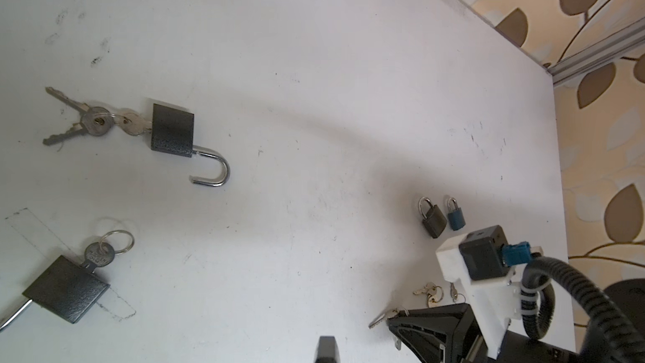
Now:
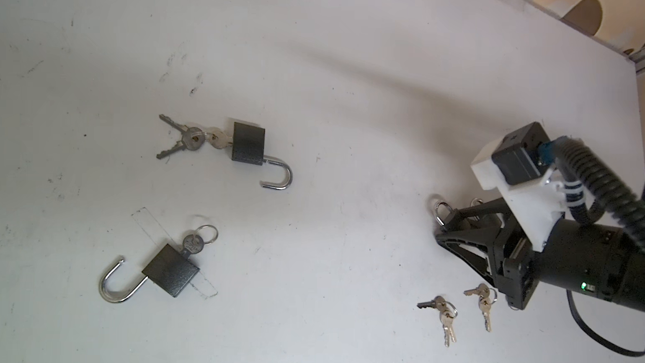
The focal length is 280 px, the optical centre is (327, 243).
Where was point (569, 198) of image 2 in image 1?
moved
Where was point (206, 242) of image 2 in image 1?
[118, 251]
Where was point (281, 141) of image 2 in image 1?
[215, 129]
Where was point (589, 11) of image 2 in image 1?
[517, 23]
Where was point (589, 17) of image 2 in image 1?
[517, 29]
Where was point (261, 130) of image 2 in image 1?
[190, 115]
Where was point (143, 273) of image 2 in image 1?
[25, 296]
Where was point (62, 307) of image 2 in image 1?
out of view
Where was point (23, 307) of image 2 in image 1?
out of view
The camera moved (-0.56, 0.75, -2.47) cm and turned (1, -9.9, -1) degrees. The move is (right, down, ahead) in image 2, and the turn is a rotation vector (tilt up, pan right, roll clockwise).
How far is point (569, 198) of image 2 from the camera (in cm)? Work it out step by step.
In image 1: it moved, so can't triangulate
Depth by eye ≈ 21.5 cm
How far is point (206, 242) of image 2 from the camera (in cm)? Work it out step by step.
In image 1: (118, 251)
Lens distortion: small
Without the rotation = (118, 251) rotated by (-1, 9.9, 1) degrees = (185, 252)
Disparity in x = 185 − 206 = -21 px
Pixels from centre = 185 − 327 = -142 px
Depth = (focal length × move right − pixels from centre × move ahead) ÷ disparity = (280 × (-0.56) − (-142) × (-2.47)) ÷ (-21) = (-156.8 − 350.74) ÷ (-21) = -507.54 ÷ (-21) = 24.2 cm
